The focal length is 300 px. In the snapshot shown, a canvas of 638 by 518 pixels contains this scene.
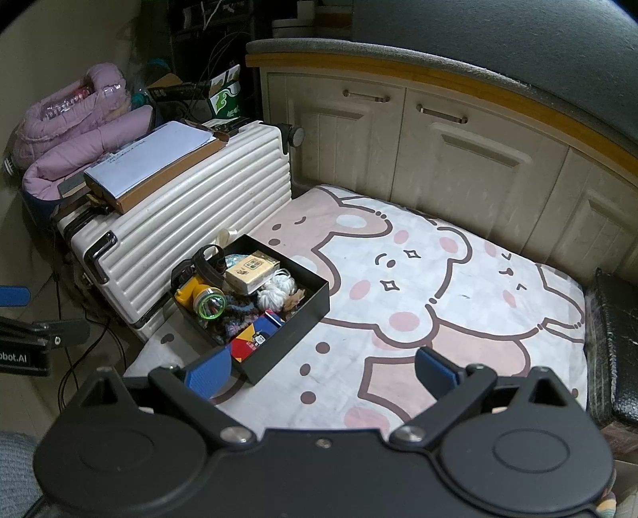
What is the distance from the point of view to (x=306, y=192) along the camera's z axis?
0.744 metres

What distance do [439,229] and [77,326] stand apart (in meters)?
0.652

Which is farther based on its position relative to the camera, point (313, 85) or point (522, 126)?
point (313, 85)

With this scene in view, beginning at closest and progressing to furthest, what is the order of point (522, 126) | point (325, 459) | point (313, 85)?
point (325, 459), point (522, 126), point (313, 85)

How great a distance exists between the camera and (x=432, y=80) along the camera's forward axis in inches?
17.17

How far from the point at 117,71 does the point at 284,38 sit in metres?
0.509

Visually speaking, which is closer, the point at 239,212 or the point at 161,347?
the point at 161,347

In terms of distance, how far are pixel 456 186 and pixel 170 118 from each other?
81.5 centimetres

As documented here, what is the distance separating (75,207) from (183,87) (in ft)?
1.388

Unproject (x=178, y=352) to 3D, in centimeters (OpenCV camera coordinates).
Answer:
(-23.9, 12.6, 42.9)

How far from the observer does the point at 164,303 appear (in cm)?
47.8

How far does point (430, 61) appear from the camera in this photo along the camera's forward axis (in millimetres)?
405

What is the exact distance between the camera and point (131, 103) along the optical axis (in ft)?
2.118

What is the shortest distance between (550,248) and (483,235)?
17.5cm

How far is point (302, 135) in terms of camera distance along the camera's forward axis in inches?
25.37

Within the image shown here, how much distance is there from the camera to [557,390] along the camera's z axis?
0.063 m

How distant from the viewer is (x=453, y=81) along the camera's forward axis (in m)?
0.414

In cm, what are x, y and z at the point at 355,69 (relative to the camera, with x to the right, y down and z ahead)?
(5.9, -41.7, 49.4)

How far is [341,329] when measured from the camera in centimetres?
45.8

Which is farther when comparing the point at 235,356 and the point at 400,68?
the point at 400,68

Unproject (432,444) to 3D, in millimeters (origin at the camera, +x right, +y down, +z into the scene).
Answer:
(23, 37, 54)

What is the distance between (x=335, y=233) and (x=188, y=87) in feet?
1.756

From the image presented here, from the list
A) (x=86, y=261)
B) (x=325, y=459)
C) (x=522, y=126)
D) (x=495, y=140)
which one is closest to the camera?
(x=325, y=459)
